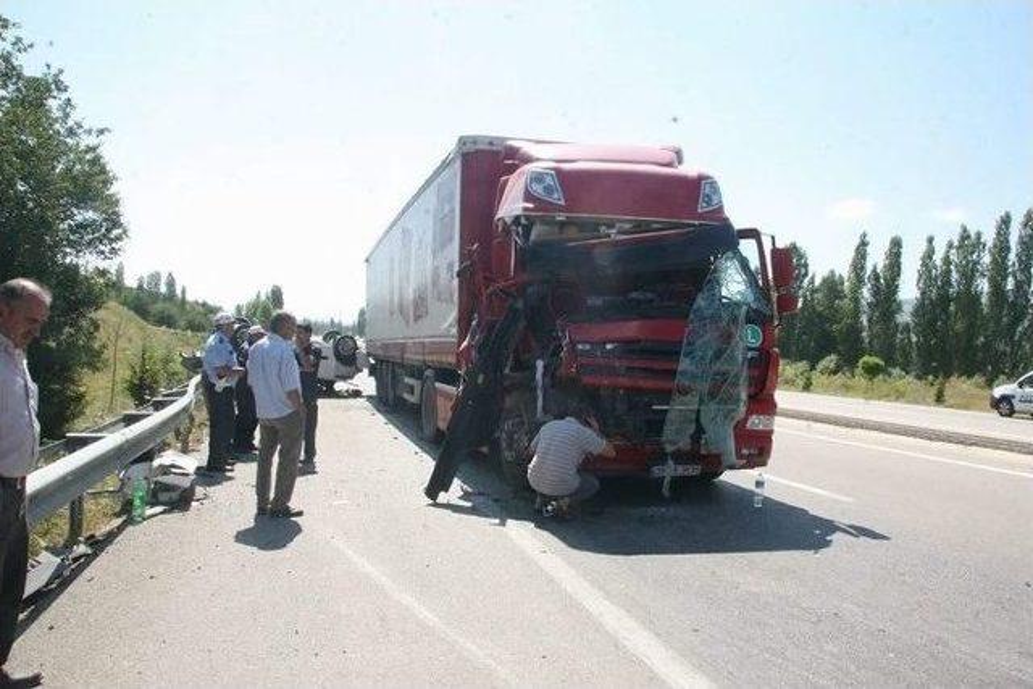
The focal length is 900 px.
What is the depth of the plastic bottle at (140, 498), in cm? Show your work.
Edge pixels: (140, 478), (138, 523)
Physical size ~ 35.8 cm
Apparent size = sqrt((140 - 138)**2 + (523 - 478)**2) = 45 px
Distance = focal length * physical size / apparent size = 900 * 35.8 / 45 = 716.0 cm
